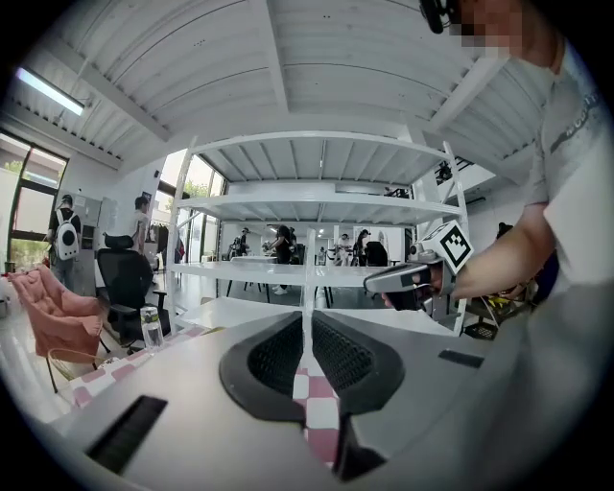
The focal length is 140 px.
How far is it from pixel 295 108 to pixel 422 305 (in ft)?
6.714

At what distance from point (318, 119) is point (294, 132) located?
0.976 meters

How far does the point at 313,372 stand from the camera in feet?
1.214

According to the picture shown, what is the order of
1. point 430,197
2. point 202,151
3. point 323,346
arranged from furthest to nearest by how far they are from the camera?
point 430,197, point 202,151, point 323,346

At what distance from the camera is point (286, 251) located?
2.922 metres

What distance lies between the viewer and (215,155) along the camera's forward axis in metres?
0.936

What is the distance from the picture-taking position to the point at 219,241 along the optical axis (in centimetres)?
133.7

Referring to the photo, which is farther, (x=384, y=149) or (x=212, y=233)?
(x=212, y=233)

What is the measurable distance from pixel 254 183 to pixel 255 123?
33.46 inches

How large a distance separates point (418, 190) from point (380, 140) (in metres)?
0.859

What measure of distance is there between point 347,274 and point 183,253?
5026 millimetres

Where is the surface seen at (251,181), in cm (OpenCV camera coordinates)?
(-56.6, -64.8, 139.8)

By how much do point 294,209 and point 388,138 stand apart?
2.569 ft

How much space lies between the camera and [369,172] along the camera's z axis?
45.65 inches

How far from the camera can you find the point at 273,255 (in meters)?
3.076

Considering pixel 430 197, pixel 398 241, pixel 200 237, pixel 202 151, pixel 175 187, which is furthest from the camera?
pixel 200 237

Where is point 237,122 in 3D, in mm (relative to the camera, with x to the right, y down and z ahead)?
(-871, -1546, 1422)

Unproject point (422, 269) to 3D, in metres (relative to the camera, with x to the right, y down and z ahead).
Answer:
(0.178, 0.041, 0.186)

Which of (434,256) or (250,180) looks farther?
(250,180)

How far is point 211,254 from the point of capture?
18.484 feet

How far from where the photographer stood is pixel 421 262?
20.0 centimetres

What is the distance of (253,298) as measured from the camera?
96.33 inches

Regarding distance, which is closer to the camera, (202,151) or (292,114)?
(202,151)
